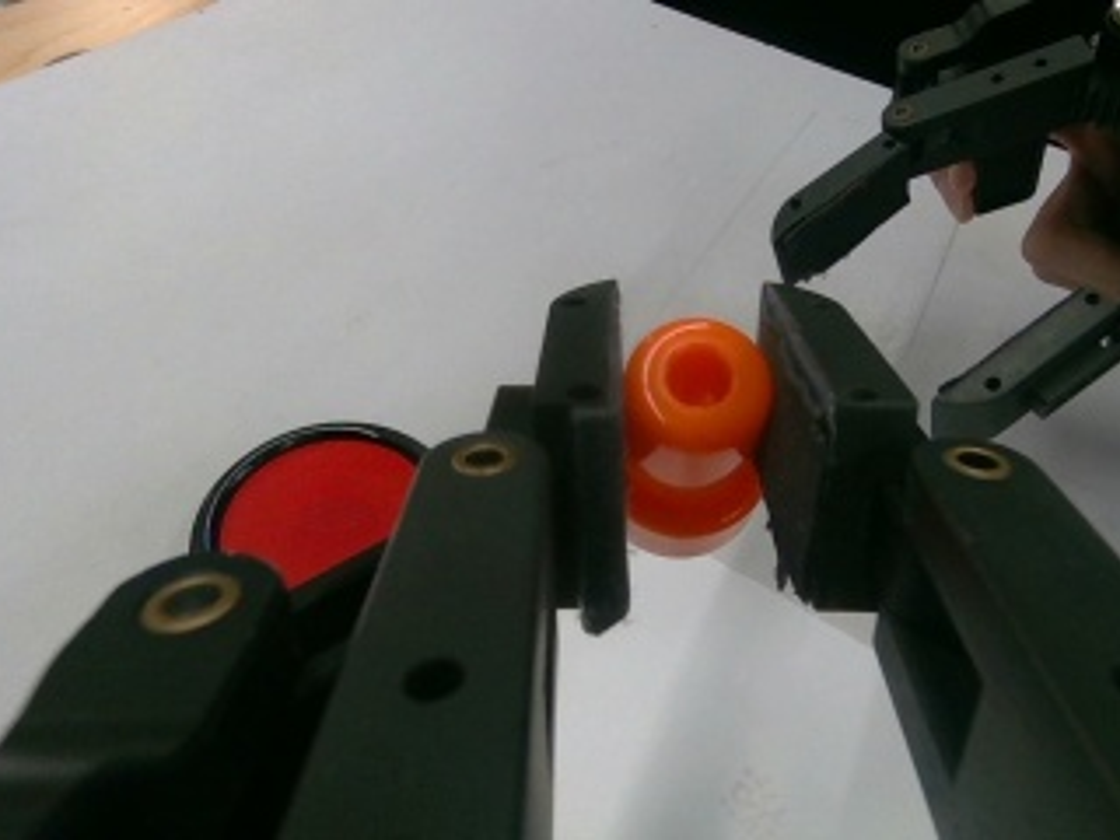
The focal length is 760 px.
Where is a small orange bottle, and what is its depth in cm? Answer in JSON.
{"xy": [694, 365], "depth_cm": 10.8}
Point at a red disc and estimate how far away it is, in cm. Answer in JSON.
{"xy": [313, 505], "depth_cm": 20.5}
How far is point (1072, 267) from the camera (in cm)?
23.3
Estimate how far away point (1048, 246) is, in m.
0.236
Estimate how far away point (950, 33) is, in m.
0.197
